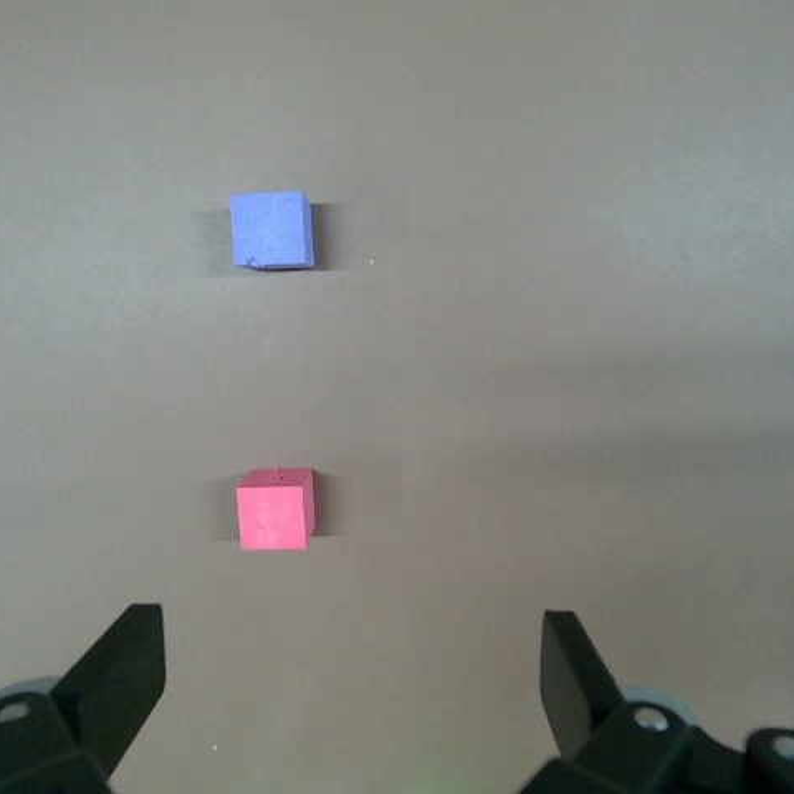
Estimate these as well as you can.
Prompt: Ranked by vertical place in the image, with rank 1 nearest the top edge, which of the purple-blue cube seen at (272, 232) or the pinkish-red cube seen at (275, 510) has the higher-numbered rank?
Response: the pinkish-red cube

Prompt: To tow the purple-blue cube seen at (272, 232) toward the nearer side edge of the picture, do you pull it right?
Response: no

